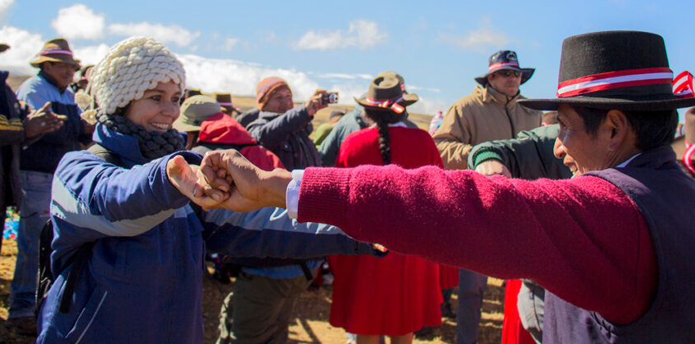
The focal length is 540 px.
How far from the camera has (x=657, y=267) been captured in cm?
139

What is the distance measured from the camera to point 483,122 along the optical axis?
5261 mm

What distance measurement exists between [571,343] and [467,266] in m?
0.54

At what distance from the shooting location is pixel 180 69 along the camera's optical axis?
2.57 metres

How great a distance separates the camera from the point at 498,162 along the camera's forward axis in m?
2.94

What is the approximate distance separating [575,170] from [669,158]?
1.33 feet

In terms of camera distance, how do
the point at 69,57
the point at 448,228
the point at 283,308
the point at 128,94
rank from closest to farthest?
1. the point at 448,228
2. the point at 128,94
3. the point at 283,308
4. the point at 69,57

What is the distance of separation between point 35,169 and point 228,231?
355 cm

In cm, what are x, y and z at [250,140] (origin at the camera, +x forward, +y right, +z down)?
(383, -68, -22)

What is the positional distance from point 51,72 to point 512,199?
5684 millimetres

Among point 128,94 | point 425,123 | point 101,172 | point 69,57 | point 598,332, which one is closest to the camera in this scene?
point 598,332

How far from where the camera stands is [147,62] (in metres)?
2.44

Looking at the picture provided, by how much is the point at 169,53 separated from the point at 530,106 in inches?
64.1

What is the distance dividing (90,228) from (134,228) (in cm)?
18

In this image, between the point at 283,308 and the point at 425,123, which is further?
the point at 425,123

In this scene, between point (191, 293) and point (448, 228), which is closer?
point (448, 228)

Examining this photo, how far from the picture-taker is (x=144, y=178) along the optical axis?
69.2 inches

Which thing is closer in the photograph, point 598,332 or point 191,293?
point 598,332

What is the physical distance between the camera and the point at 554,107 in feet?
6.12

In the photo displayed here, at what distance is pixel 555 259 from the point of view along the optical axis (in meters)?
1.32

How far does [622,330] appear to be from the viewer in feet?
4.77

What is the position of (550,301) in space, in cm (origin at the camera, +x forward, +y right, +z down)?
(176, 67, 42)

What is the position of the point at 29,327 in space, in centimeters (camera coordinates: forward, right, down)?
(492, -280, 136)
